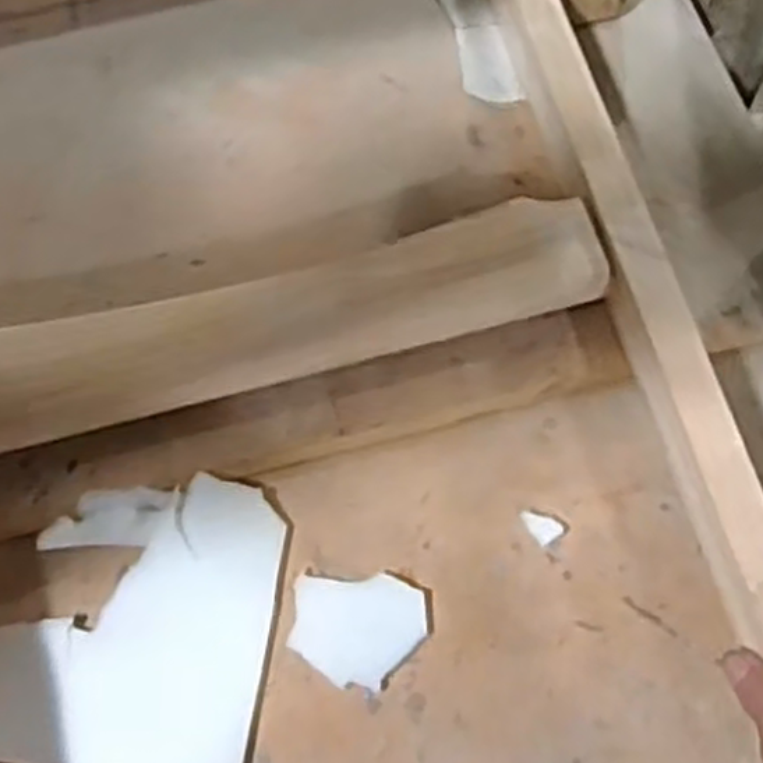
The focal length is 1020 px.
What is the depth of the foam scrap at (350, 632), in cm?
65.5
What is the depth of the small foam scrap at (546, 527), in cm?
68.2
